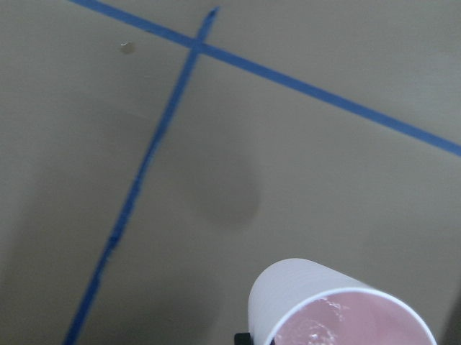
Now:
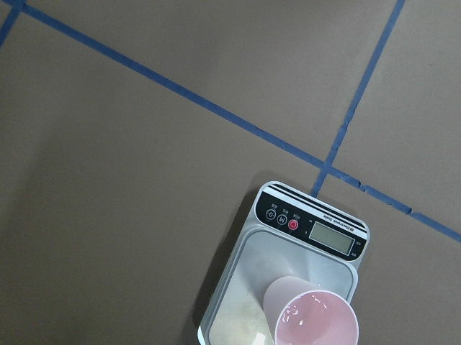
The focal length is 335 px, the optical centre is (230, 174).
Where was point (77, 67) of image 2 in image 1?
[268, 110]
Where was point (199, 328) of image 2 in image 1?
out of view
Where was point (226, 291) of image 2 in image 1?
out of view
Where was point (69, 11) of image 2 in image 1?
[252, 44]
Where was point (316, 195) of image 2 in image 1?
out of view
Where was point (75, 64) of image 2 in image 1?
[266, 106]
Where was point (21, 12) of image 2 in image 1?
[197, 52]
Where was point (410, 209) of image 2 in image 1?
out of view
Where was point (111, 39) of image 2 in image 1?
[303, 71]
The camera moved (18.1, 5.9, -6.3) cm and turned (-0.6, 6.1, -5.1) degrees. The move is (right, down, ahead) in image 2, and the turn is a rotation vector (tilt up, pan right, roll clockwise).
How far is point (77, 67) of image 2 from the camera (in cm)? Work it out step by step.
Same point in image 1: (268, 110)
Lens distortion: small
With the camera's turn undone = (268, 110) rotated by (0.6, -6.1, 5.1) degrees = (238, 109)
Disparity in x = 238 - 77 = 161 px
Pixels from centre = 238 - 230 = 8 px
Depth = (focal length * move right - pixels from centre * move ahead) / disparity = (335 * 18.1 - 8 * (-6.3)) / 161 = (6063.5 - (-50.4)) / 161 = 6113.9 / 161 = 38.0 cm
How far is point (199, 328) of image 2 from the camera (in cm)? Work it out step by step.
Same point in image 1: out of view, so can't triangulate
Depth by eye ≈ 37.6 cm
